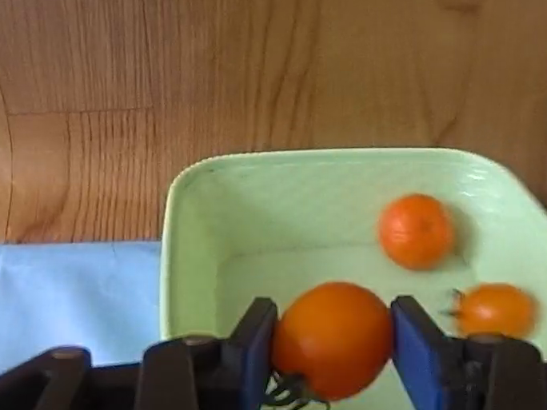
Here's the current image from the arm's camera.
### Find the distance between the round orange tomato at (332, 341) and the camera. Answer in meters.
About 0.133 meters.

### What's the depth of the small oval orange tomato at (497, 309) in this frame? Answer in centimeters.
About 22.8 centimeters.

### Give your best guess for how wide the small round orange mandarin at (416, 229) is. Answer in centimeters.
About 3.6 centimeters.

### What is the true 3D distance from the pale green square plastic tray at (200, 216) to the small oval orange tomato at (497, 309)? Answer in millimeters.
About 134 millimeters.

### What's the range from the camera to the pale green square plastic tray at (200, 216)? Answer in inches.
About 10.3 inches.

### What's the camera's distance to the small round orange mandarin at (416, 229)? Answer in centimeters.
About 26.6 centimeters.

